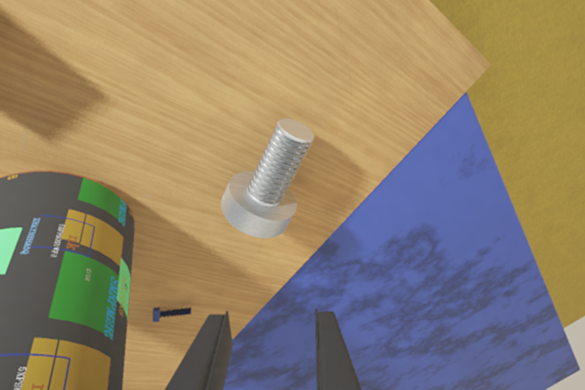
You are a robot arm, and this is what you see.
(1) For alignment with the bolt near (268, 184), how should the TCP move across and up or down in its own frame, in centimeters? A rough figure will do.
Solution: To face the bolt near (268, 184) head-on, the hand should translate 1 cm left and 1 cm up.
(2) how far r the fingers from the can near (63, 282)
In centimeters, please. A rough figure will do.
Solution: The distance separating the can near (63, 282) from the fingertips is 8 cm.
(3) What's the left-right separation from the fingertips to the bolt near (169, 313), in centimeters? A rough figure will do.
Solution: Laterally, the bolt near (169, 313) lies away from the gripper tips by 8 cm left.
(4) how far do the fingers have to go forward to get to the bolt near (169, 313)
In centimeters, please. A rough figure will do.
Solution: In the pointing direction, the distance still to close between the jaws and the bolt near (169, 313) is 11 cm.
(5) Where's the spot at pixel (262, 267) relative to the claw, left or right?
Solution: Measured against the claw, the spot at pixel (262, 267) lies left.
(6) If I'm looking through this camera, how far away is the spot at pixel (262, 267), in centimeters? A rough figure will do.
Solution: The spot at pixel (262, 267) lies at roughly 27 cm from the camera.
